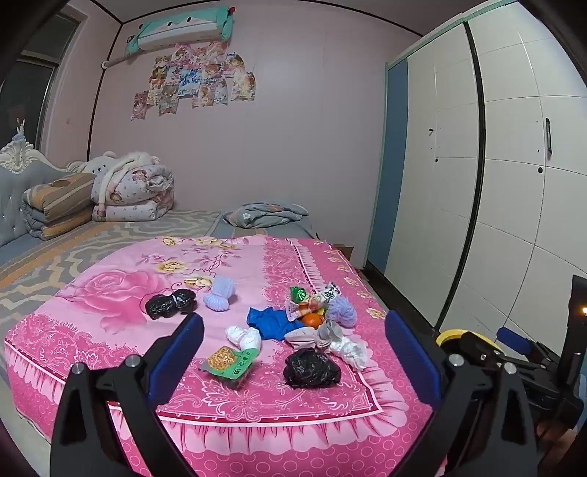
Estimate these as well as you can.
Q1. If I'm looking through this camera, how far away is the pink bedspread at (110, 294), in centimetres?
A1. I'd say 40.6 cm.

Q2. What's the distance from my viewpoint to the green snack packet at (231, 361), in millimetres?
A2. It's about 271 mm away.

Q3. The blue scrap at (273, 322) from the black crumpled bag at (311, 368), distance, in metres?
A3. Looks like 0.158 m.

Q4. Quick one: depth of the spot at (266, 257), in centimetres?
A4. Roughly 79.0 cm.

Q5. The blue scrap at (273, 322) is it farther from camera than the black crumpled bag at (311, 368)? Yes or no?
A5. Yes

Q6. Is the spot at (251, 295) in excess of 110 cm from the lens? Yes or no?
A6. No

